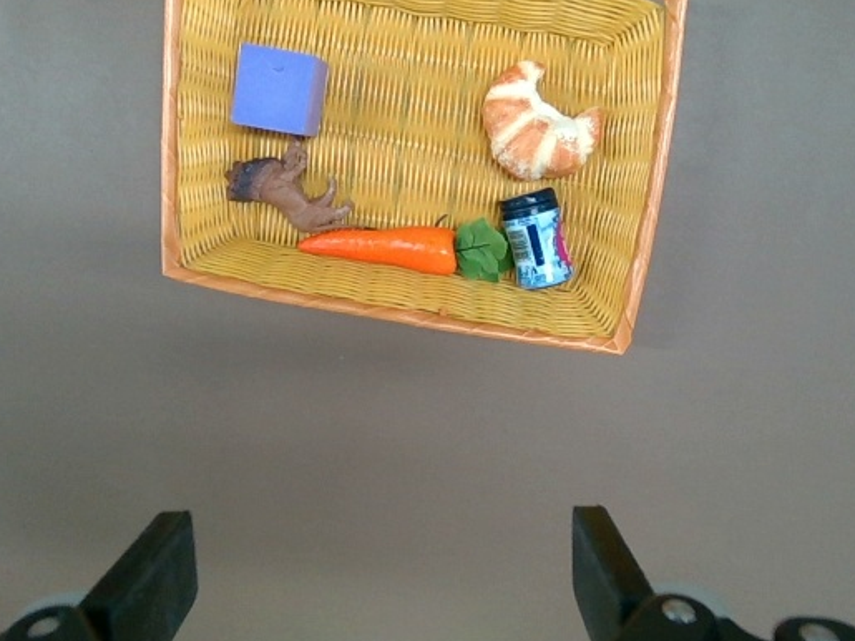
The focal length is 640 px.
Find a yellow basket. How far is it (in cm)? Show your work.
Pixel: (415, 27)
Edges: (164, 99), (664, 169)
Size in the image = √((664 − 164)² + (169 − 99)²) = 505 px
Physical size ≈ 39.2 cm
Distance from the camera = focal length × physical size / size in the image = 640 × 39.2 / 505 = 49.7 cm
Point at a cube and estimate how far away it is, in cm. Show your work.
Pixel: (279, 90)
Edges: (236, 83), (322, 97)
Size in the image = √((322 − 236)² + (97 − 83)²) = 87 px
Physical size ≈ 6.8 cm
Distance from the camera = focal length × physical size / size in the image = 640 × 6.8 / 87 = 50.0 cm
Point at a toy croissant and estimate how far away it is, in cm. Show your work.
Pixel: (537, 143)
Edges: (489, 91), (582, 163)
Size in the image = √((582 − 489)² + (163 − 91)²) = 118 px
Physical size ≈ 9.6 cm
Distance from the camera = focal length × physical size / size in the image = 640 × 9.6 / 118 = 52.1 cm
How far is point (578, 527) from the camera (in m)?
0.141
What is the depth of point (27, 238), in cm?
60.8
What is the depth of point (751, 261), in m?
0.559
